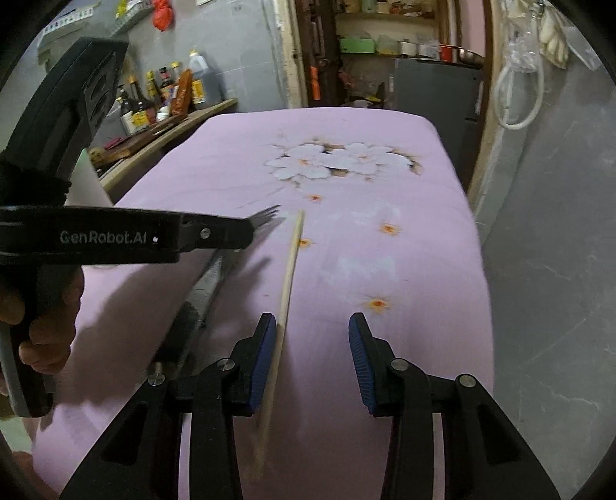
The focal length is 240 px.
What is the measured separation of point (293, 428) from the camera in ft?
0.30

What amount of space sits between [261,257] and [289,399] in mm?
99

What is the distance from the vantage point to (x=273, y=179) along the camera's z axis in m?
0.24

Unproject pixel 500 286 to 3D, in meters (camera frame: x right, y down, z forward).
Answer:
(0.712, 0.101, 0.666)

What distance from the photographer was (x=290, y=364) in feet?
0.38

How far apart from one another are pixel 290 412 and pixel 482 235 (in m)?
1.09

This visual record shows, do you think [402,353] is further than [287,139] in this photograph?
No

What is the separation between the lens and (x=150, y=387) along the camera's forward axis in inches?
2.26

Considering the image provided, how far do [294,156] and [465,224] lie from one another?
21.5 cm

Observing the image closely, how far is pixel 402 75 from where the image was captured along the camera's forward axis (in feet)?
2.46

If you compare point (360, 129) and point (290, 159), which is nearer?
point (290, 159)

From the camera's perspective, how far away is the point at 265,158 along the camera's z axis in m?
0.29

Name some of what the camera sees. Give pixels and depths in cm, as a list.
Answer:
- chopstick (287, 292): 14.4 cm
- bottles (166, 96): 66.9 cm

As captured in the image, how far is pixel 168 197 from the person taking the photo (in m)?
0.26

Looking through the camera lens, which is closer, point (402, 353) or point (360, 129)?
point (402, 353)

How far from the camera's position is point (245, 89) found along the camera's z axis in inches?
26.82

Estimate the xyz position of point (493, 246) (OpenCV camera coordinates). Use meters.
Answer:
(0.761, -0.055, 0.760)

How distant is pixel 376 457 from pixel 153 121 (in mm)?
1078
